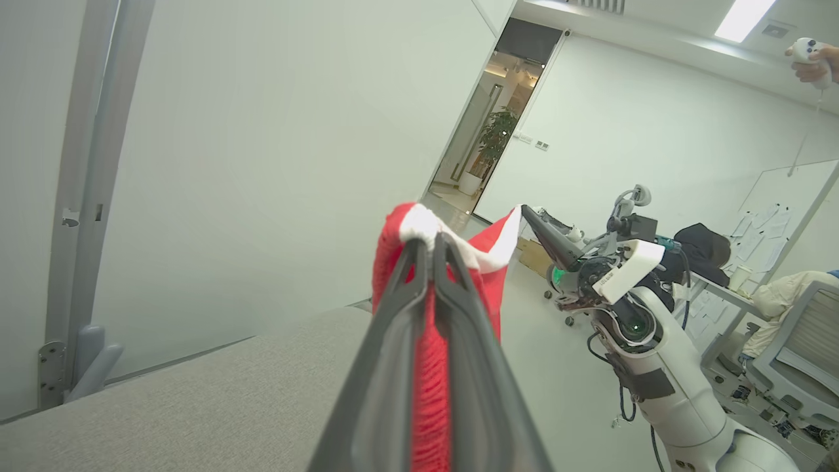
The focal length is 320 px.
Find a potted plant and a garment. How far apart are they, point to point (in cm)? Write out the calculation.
Potted plant: at (502, 130), depth ≈ 412.3 cm
Garment: at (776, 295), depth ≈ 166.6 cm
Difference across the image ≈ 186.2 cm
Depth difference = 412.3 - 166.6 = 245.7 cm
Total distance = √(difference across the image² + depth difference²) = √(186.2² + 245.7²) = 308.3 cm
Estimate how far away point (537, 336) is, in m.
2.038
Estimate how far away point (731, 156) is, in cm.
296.2
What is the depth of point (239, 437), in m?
0.398
